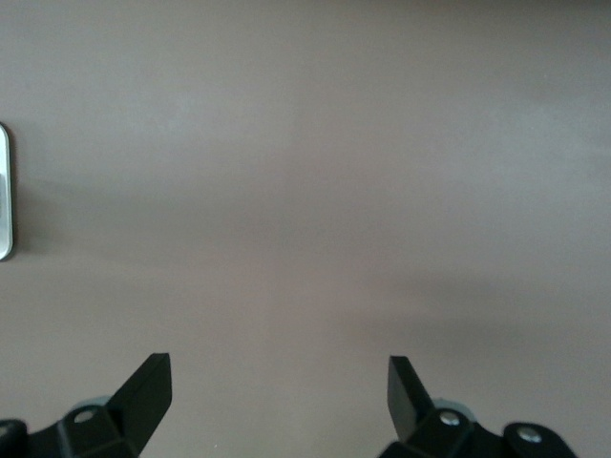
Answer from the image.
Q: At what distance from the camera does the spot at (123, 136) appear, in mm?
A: Estimated at 553 millimeters.
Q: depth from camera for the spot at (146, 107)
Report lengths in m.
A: It's roughly 0.547 meters from the lens.
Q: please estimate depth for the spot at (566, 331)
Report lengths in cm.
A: Its depth is about 58.8 centimeters.
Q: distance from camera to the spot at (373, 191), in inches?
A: Its depth is about 22.1 inches.
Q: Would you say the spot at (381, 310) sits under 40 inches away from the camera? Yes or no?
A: Yes.
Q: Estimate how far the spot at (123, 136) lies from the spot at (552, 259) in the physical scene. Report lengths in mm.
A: It comes to 685 millimeters.
